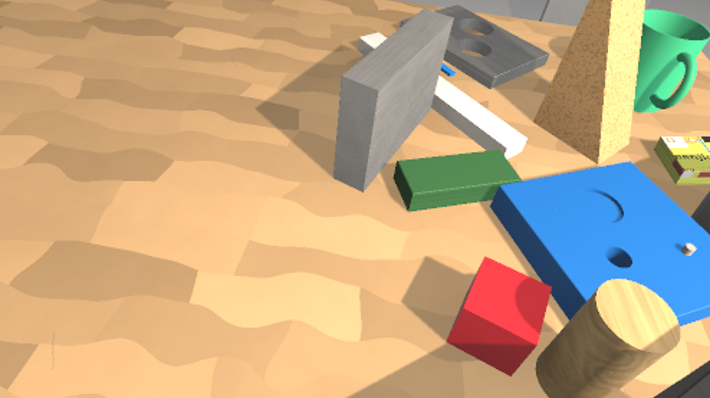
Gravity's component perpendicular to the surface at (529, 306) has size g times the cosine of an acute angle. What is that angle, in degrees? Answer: 0
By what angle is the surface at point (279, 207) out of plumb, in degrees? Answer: 90
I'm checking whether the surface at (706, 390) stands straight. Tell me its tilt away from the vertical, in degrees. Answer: 90
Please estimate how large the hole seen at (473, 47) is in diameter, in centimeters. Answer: 4
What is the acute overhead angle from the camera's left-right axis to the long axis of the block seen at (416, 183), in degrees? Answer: 15
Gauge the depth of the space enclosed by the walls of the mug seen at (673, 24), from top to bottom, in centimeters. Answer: 9
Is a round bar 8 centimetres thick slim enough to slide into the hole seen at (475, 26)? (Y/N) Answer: N
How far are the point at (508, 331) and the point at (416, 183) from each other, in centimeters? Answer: 14
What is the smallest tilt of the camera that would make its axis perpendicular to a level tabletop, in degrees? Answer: 43
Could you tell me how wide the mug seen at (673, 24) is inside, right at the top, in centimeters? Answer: 7
